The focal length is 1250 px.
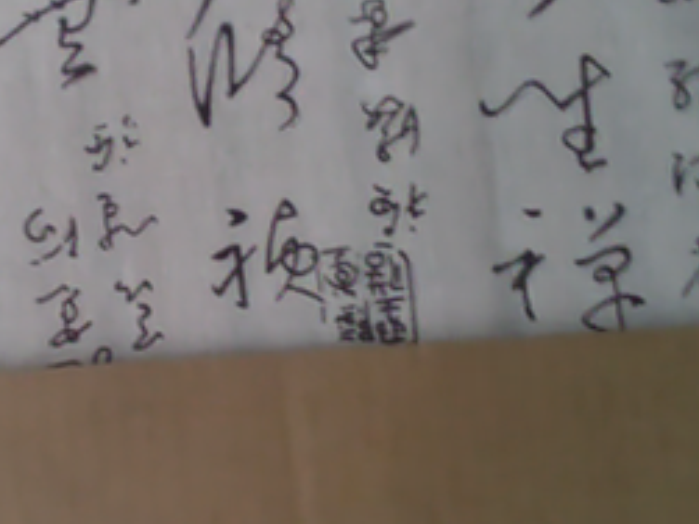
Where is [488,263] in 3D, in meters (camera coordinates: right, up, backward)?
(0.041, 0.000, -0.391)

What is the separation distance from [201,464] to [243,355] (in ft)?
0.112

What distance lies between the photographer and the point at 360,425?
376mm

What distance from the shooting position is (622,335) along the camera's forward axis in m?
0.391

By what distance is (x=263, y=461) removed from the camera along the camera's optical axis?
36.9 centimetres

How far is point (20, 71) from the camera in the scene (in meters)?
0.369

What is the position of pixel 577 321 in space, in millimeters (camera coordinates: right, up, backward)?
(67, -18, -394)

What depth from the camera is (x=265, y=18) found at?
0.382 m

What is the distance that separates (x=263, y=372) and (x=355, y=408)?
29 mm

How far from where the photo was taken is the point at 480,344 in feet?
1.259

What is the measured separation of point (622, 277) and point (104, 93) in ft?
0.543

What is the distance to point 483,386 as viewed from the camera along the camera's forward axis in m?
0.383

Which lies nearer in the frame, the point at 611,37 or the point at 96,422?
the point at 96,422

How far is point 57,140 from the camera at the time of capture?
1.214 feet

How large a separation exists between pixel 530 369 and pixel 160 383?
11.0cm

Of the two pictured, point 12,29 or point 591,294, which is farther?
point 591,294

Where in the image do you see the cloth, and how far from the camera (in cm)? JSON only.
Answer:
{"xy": [366, 104], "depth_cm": 38.6}
